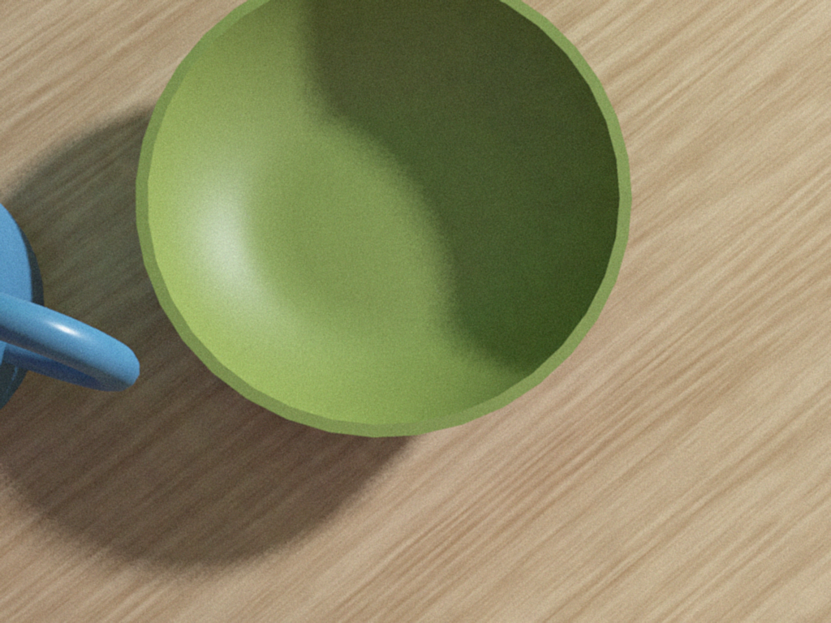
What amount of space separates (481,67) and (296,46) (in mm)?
48

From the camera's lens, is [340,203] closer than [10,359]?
No

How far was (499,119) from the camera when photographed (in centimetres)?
38.6

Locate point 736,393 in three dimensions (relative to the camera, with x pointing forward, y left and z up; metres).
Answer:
(0.378, -0.082, -0.021)

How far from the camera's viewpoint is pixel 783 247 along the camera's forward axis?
386 mm

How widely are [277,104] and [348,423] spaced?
92 millimetres

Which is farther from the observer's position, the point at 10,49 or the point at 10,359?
the point at 10,49

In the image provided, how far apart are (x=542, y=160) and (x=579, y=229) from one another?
2.3 cm

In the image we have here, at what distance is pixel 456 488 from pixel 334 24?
0.124 meters

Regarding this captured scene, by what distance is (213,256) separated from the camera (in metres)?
0.373

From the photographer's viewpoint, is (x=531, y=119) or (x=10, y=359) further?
(x=531, y=119)

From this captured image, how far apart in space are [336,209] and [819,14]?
14.2 centimetres

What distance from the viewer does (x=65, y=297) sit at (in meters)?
0.383

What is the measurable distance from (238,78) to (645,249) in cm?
11.5

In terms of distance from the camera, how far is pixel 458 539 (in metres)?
0.370

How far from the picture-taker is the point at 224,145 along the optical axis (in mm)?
380

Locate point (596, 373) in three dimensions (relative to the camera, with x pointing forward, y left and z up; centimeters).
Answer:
(37.9, -4.6, -1.6)

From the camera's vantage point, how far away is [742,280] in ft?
1.260

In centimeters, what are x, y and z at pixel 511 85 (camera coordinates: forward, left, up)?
(38.2, -2.5, 5.9)

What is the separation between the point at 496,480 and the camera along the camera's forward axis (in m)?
0.373

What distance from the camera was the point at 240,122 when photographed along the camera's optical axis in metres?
0.381
